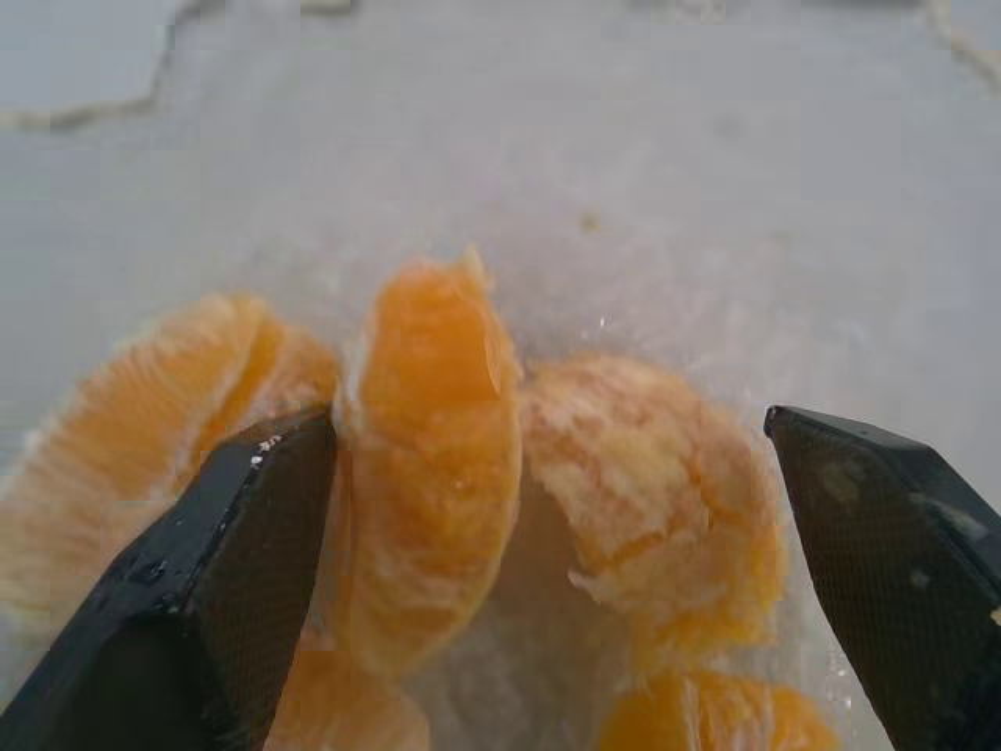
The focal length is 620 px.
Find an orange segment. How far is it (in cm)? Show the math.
Position in the image: (429, 395)
Edge pixels: (427, 656), (430, 264)
Apparent size = √((430 − 427)² + (656 − 264)²) = 392 px
Physical size ≈ 5.7 cm
Depth = focal length × physical size / apparent size = 620 × 5.7 / 392 = 9.0 cm
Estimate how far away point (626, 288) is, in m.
0.13
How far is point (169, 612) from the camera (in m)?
0.06
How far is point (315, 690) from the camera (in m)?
0.09
